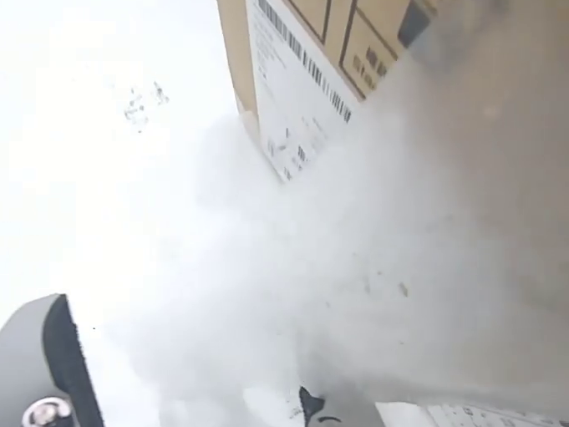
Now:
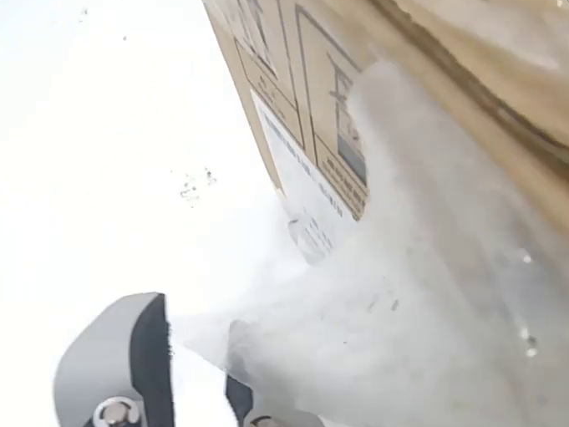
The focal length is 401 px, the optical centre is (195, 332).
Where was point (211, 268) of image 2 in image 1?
[165, 206]
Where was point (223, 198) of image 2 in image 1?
[177, 121]
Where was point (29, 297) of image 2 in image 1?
out of view
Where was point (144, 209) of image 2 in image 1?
[79, 131]
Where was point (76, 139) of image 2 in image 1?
out of view
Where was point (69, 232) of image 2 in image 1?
out of view
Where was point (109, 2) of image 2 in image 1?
out of view
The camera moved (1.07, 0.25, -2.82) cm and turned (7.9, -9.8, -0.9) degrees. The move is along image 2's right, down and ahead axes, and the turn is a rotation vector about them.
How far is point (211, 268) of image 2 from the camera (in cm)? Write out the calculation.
Match in image 1: (165, 206)
Lens distortion: small
Without the rotation = (165, 206) rotated by (-7.9, 9.8, 0.9) degrees = (235, 265)
Parallax in x = 235 − 211 = 24 px
Pixels from centre = 235 − 195 = 40 px
Depth = (focal length × move right − pixels from centre × move ahead) / parallax = (401 × 1.07 − 40 × (-2.82)) / 24 = (429.07 − (-112.8)) / 24 = 541.87 / 24 = 22.6 cm
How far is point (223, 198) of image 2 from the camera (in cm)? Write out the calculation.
Match in image 1: (177, 121)
Lens distortion: small
Without the rotation = (177, 121) rotated by (-7.9, 9.8, 0.9) degrees = (248, 186)
Parallax in x = 248 − 223 = 25 px
Pixels from centre = 248 − 195 = 53 px
Depth = (focal length × move right − pixels from centre × move ahead) / parallax = (401 × 1.07 − 53 × (-2.82)) / 25 = (429.07 − (-149.46)) / 25 = 578.53 / 25 = 23.1 cm
